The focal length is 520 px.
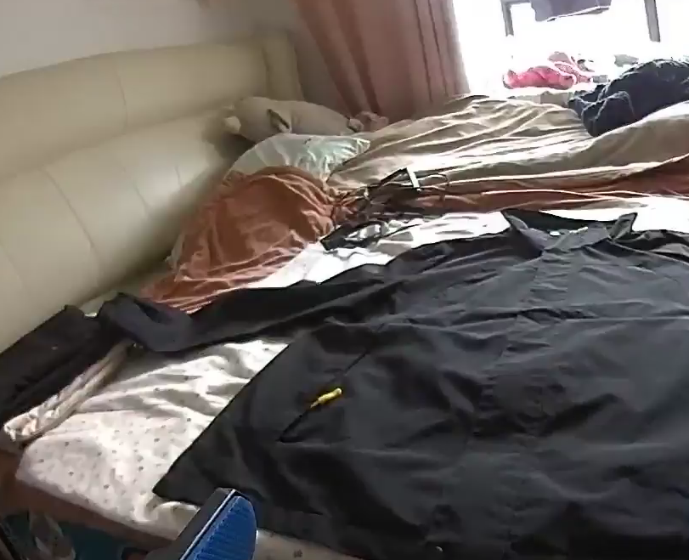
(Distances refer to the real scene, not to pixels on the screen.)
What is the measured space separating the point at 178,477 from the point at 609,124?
139.0cm

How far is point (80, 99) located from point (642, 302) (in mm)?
1485

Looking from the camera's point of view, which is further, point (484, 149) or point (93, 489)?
point (484, 149)

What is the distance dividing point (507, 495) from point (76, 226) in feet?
4.15

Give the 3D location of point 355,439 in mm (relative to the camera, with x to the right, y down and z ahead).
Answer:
(7, 139, 444)

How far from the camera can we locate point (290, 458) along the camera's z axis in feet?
1.44

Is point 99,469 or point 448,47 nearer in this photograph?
point 99,469

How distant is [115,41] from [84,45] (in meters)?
0.14

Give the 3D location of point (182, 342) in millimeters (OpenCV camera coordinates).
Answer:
(-269, 93, 826)

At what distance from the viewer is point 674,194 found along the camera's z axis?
3.121 ft

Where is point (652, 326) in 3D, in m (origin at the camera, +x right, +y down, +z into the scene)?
(0.328, 0.045, 0.489)

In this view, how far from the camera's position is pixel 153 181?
1.50m

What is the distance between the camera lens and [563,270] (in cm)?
72.2

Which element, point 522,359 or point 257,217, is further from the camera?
point 257,217

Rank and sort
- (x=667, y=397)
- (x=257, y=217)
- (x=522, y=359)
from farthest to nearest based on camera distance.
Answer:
(x=257, y=217) > (x=522, y=359) > (x=667, y=397)

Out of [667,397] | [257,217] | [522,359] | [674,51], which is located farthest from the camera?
[674,51]

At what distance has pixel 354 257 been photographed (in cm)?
106.8

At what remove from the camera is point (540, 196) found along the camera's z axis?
1098 mm

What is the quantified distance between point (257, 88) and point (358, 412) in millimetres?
1861

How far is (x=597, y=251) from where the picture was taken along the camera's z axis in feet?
2.46

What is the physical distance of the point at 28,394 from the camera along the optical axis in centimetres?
64.0

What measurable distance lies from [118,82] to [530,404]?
153.2 cm

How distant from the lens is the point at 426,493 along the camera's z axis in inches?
14.32
